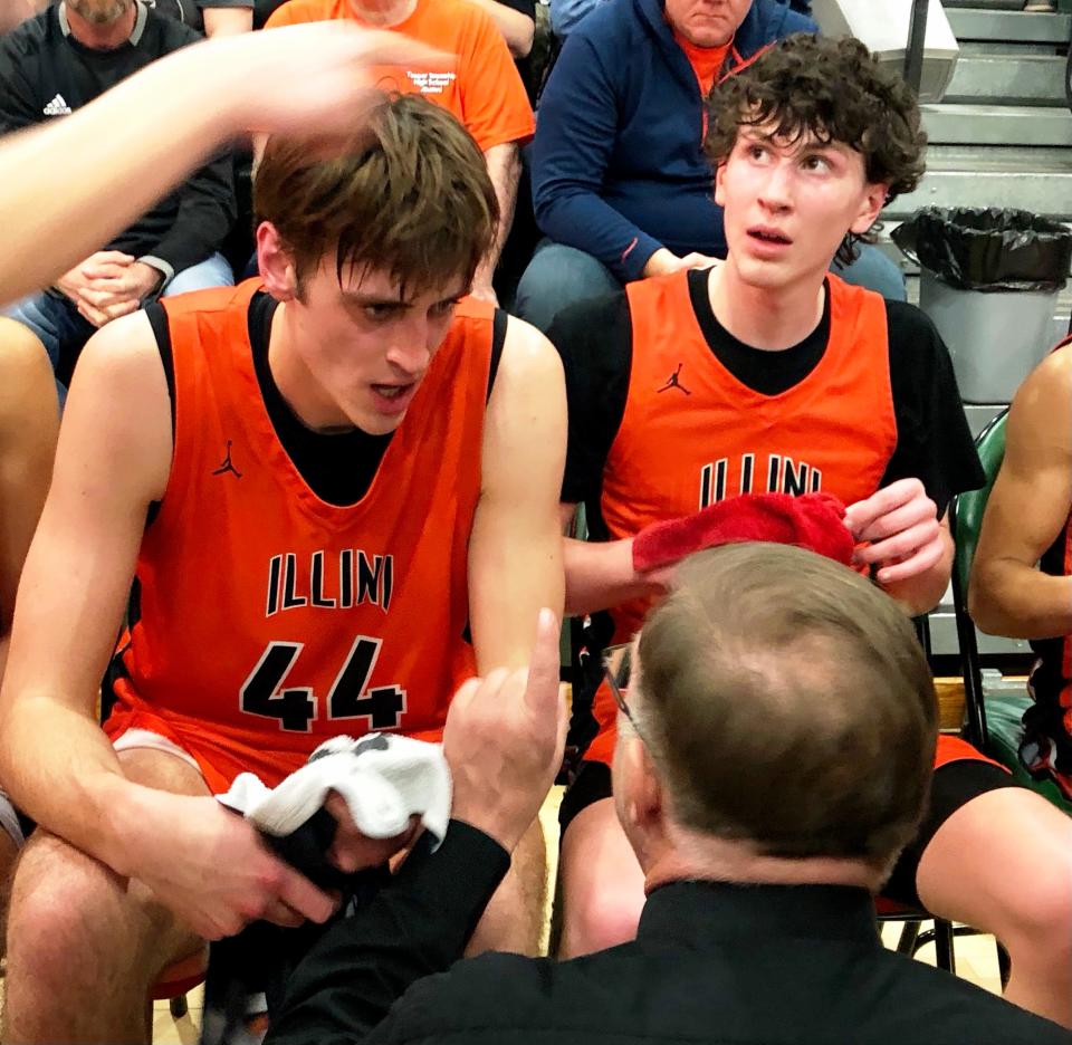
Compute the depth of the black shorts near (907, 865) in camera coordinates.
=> 1.94 m
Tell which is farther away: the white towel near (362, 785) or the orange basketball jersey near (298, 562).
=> The orange basketball jersey
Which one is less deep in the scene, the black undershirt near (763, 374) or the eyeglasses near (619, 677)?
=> The eyeglasses
